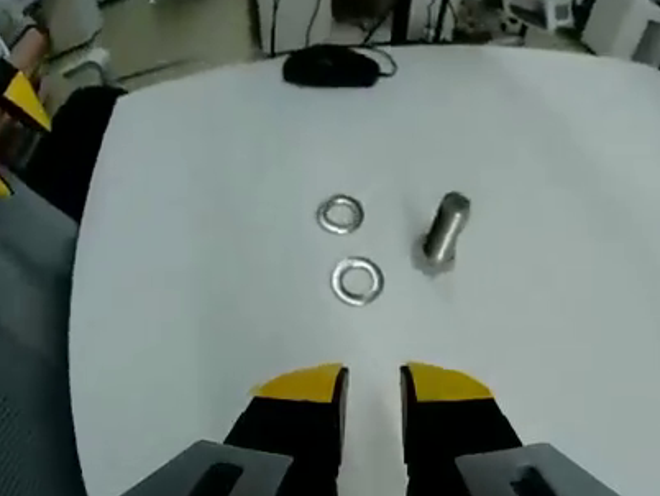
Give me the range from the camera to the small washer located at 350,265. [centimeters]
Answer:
about 24.6 cm
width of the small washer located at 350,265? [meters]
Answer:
about 0.035 m
